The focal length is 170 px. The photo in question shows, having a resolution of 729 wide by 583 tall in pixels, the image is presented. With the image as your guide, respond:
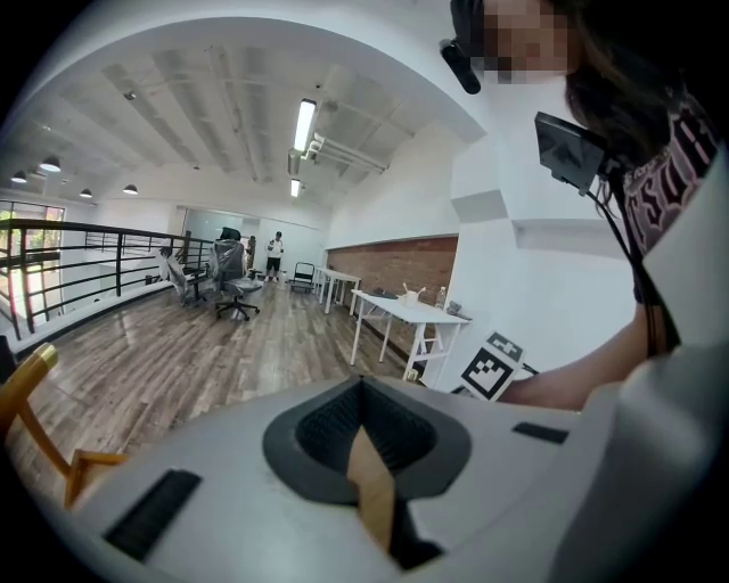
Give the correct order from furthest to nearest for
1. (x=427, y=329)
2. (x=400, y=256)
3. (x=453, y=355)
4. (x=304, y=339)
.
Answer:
(x=400, y=256) → (x=304, y=339) → (x=427, y=329) → (x=453, y=355)

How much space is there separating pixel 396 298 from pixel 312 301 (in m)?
2.928

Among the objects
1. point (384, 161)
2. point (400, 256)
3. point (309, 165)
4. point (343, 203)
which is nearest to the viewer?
point (400, 256)

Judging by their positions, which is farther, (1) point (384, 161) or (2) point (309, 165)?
(2) point (309, 165)

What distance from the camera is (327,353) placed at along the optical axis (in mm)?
1751

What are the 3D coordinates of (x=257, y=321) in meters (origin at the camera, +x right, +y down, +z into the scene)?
(-1.410, 0.416, 2.126)

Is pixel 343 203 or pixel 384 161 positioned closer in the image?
pixel 384 161

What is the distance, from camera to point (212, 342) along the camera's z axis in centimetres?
134.3

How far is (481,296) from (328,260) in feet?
17.959

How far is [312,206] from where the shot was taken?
17.508 feet

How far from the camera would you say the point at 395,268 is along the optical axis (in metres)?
2.306

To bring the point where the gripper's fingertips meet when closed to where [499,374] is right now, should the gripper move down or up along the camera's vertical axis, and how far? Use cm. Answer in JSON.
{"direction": "down", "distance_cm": 4.9}

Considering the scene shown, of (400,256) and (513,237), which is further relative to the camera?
(400,256)

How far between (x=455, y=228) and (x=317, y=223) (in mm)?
5088

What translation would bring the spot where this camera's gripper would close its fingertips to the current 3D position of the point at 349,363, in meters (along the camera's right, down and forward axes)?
(-0.127, 0.674, 1.527)

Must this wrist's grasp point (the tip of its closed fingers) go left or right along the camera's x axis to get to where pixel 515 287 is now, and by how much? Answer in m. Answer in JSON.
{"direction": "right", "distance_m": 0.979}

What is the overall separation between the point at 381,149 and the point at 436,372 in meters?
3.469

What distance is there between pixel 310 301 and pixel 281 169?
3.884 m

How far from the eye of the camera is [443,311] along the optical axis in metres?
1.228

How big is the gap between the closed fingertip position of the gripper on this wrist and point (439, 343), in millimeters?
1100

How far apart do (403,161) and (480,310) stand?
233.1cm

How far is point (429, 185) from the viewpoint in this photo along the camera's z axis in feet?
5.341

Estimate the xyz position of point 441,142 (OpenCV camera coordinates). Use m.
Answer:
(0.904, -1.676, 1.462)

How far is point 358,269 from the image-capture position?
3.472 meters

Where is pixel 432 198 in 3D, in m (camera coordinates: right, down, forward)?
(0.747, -0.975, 1.593)

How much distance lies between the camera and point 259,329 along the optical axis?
1.900 metres

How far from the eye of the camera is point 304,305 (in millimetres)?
3396
